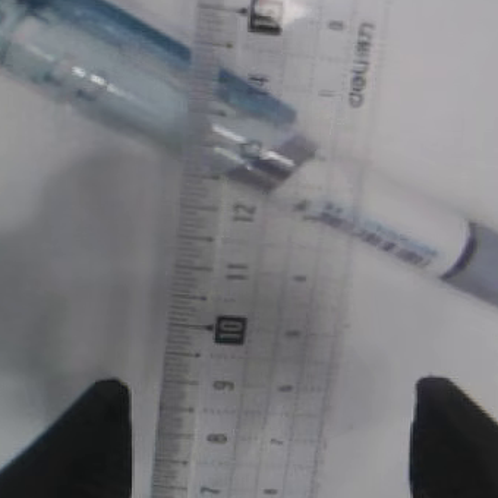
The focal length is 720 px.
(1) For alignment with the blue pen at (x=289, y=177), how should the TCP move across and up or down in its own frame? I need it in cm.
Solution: 0.2 cm right / 4.0 cm up
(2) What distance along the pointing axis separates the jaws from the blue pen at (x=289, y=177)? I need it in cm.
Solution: 1.3 cm
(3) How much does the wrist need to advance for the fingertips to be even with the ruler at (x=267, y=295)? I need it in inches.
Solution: 0.5 in
